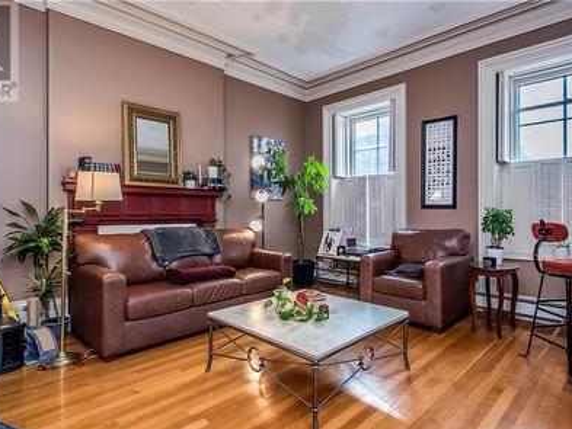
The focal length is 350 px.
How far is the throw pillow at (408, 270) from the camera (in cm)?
345.9
